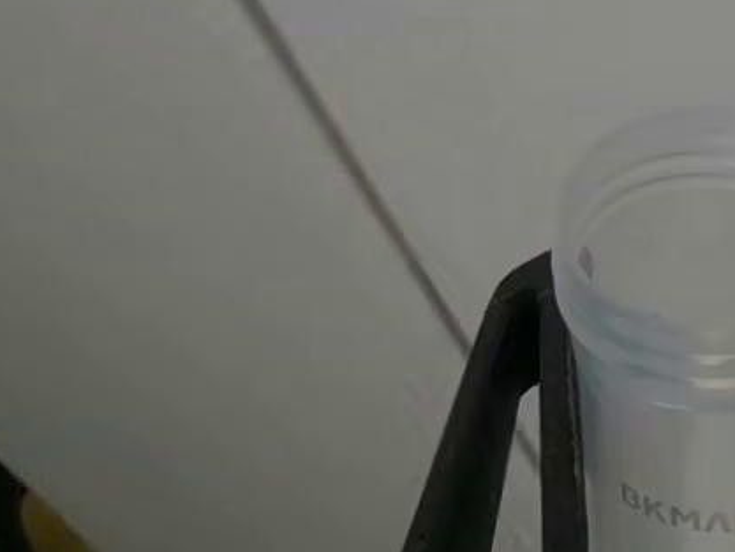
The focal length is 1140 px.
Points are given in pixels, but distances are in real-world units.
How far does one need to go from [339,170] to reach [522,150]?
7.6 centimetres

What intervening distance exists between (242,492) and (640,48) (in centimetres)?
41.0

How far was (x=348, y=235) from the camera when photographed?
0.414m

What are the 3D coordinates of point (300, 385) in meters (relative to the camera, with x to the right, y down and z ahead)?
(-0.026, 0.048, 0.514)

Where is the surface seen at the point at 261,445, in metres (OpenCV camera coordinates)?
(-0.048, 0.083, 0.575)

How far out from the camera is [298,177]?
0.405 meters

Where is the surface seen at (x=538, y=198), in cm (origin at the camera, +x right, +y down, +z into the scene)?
(5.3, -2.4, 34.5)

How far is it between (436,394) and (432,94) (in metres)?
0.159

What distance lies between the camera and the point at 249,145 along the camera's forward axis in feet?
1.337

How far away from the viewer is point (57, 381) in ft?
2.118

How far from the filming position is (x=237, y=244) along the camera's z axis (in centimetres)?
45.7

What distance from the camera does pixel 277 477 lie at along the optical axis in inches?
23.46

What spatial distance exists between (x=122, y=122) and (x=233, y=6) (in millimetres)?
94

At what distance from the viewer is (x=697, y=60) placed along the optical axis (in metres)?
0.278

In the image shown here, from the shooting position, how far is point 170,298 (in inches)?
20.39

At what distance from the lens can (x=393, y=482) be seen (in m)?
0.537
